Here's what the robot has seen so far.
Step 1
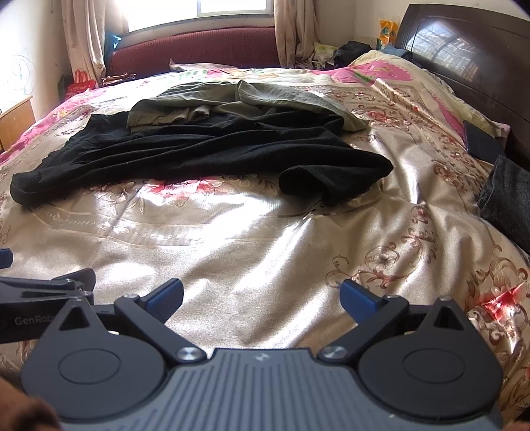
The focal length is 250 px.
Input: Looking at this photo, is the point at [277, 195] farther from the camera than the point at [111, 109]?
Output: No.
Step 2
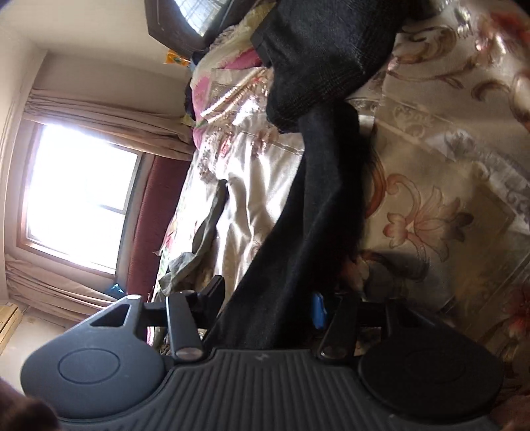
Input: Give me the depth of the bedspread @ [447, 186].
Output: Its depth is about 79 mm.
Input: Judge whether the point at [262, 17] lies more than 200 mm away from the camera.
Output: Yes.
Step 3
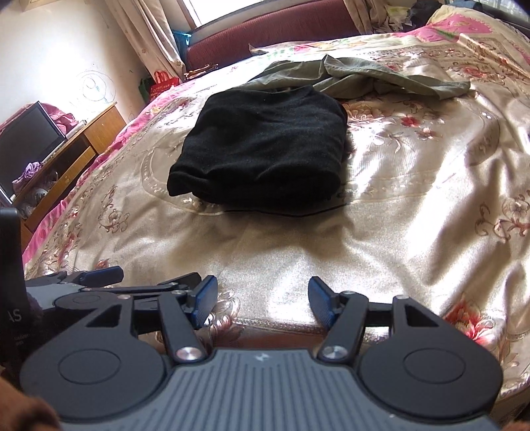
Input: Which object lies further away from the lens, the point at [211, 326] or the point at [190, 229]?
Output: The point at [190, 229] is farther.
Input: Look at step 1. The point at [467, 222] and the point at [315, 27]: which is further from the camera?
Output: Farther: the point at [315, 27]
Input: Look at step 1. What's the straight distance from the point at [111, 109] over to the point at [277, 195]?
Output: Roughly 644 mm in a straight line.
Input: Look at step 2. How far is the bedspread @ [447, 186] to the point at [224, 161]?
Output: I get 567 mm.
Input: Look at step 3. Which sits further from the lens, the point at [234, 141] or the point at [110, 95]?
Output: The farther one is the point at [110, 95].
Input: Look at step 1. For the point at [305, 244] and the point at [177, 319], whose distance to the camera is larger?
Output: the point at [305, 244]
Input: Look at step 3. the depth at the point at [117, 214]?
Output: Approximately 396 mm.
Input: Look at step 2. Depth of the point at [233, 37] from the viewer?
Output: Roughly 583 mm from the viewpoint.
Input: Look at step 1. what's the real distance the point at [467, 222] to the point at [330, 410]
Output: ~367 mm
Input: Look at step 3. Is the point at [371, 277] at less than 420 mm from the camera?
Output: Yes.
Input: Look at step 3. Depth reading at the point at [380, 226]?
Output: The camera is 198 mm from the point at [380, 226].
